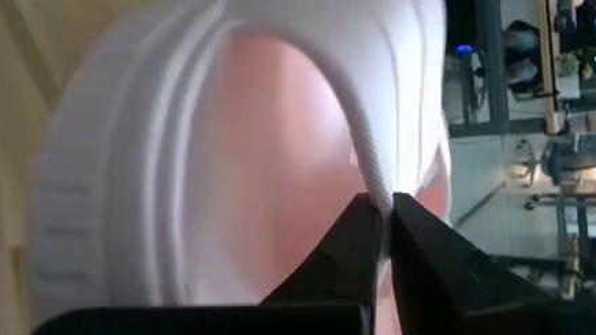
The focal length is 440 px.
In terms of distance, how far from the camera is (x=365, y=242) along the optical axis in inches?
3.10

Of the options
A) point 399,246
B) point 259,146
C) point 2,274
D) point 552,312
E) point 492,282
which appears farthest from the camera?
point 2,274

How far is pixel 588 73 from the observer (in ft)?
8.73

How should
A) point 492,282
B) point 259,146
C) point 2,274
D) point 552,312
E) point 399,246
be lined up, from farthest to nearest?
1. point 2,274
2. point 259,146
3. point 399,246
4. point 492,282
5. point 552,312

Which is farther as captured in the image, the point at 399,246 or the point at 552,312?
the point at 399,246

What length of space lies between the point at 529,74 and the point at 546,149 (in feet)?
5.66

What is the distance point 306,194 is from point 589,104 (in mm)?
3325

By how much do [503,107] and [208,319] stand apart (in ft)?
10.53

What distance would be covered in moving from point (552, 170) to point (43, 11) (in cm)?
507.9

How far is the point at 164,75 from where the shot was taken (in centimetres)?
10.0

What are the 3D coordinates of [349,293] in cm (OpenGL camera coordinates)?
(0.7, -1.7, -6.2)

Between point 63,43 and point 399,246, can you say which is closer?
point 399,246

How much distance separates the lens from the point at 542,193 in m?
4.54

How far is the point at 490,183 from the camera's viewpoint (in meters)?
4.15

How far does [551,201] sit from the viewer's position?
175.14 inches

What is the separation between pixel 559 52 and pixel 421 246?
3220mm

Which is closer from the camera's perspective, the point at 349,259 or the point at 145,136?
the point at 349,259

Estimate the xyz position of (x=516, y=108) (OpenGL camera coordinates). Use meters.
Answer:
(1.685, 0.451, -3.239)

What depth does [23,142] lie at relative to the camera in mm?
280

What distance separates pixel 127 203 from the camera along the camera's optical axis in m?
0.10

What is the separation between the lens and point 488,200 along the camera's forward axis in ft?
13.23

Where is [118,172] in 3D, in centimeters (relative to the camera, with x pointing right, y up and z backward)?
(-3.7, -0.1, -9.6)

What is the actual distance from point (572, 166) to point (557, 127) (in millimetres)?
2026
